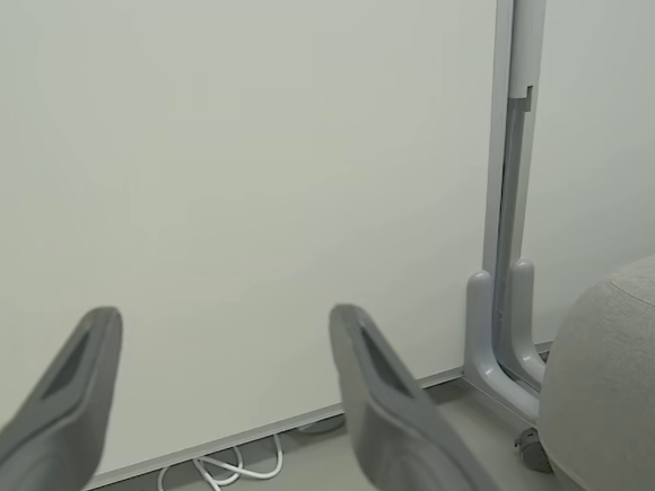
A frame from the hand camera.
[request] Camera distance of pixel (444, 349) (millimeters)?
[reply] Approx. 896 mm.
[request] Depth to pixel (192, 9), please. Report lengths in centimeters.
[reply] Approx. 59.1 cm.
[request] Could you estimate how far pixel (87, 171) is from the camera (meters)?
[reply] Approx. 0.589 m.
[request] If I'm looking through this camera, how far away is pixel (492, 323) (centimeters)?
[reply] Approx. 93.9 cm.
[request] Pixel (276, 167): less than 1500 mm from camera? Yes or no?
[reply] Yes.
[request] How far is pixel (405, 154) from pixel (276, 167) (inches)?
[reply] Approx. 7.2 in.
